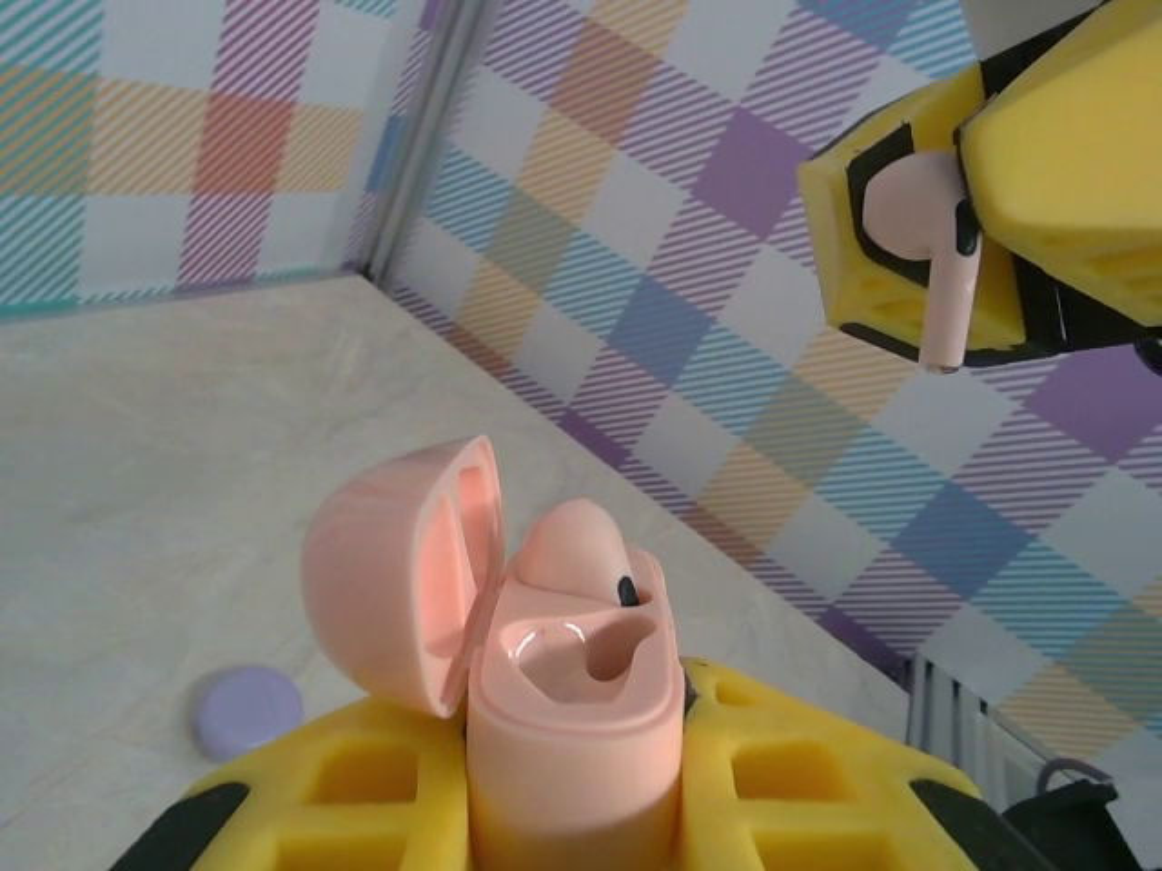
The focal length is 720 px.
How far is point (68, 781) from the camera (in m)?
0.30
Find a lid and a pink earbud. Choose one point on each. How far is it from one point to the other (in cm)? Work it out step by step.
Lid: at (405, 545), depth ≈ 6.1 cm
Pink earbud: at (917, 209), depth ≈ 10.3 cm
Offset across the image ≈ 7.8 cm
Depth offset = 10.3 − 6.1 = 4.2 cm
Distance = √(offset across the image² + depth offset²) = √(7.8² + 4.2²) = 8.9 cm
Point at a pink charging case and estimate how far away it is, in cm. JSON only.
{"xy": [422, 612], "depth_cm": 6.3}
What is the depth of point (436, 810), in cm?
5.8
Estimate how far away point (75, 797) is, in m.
0.30
